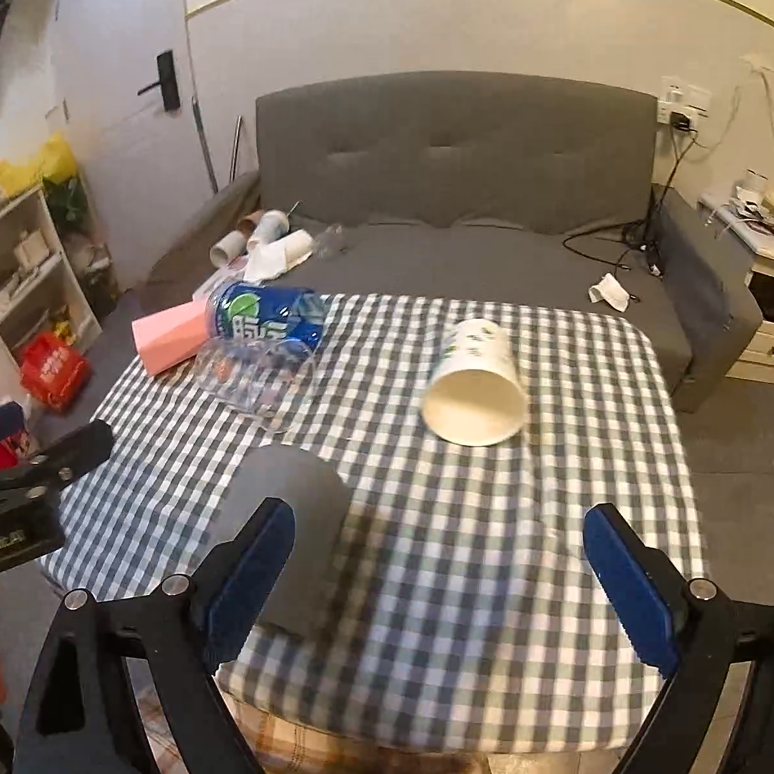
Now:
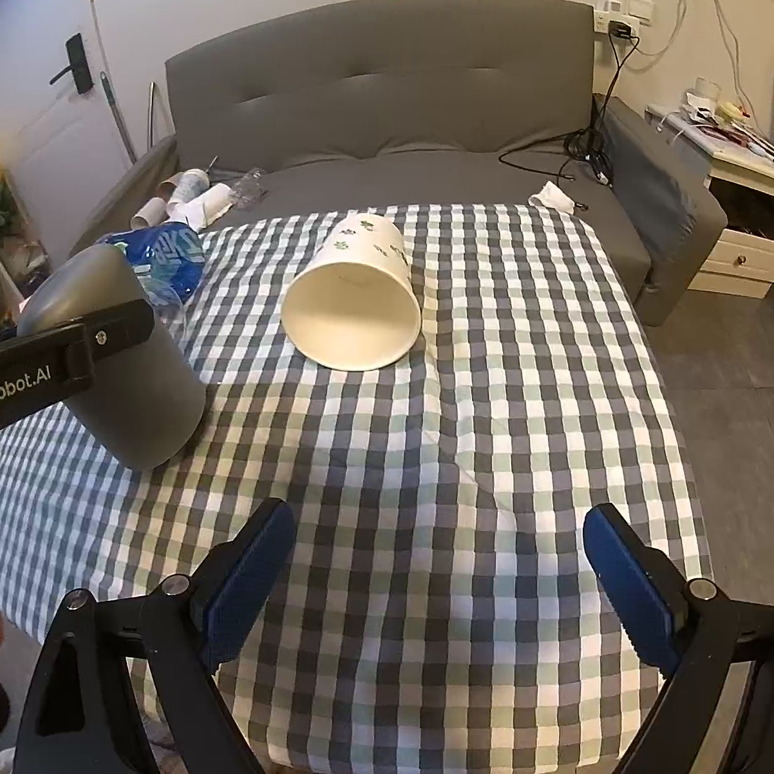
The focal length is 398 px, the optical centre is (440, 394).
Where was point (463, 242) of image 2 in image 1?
[548, 345]
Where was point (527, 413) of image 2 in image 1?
[592, 490]
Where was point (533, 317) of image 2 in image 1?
[600, 416]
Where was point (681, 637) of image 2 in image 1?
on the gripper
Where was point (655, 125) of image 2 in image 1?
[706, 217]
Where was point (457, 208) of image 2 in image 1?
[543, 313]
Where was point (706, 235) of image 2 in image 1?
[744, 333]
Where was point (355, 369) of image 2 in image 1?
[467, 444]
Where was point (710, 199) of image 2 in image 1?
[749, 299]
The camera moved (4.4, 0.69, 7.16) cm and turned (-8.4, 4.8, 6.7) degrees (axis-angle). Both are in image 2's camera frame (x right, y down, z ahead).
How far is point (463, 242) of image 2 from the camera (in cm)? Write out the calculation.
In image 1: (548, 345)
Lens distortion: too large to triangulate
Depth ≈ 28.2 cm
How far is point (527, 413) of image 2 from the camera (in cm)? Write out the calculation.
In image 1: (592, 490)
Lens distortion: too large to triangulate
Depth ≈ 19.8 cm
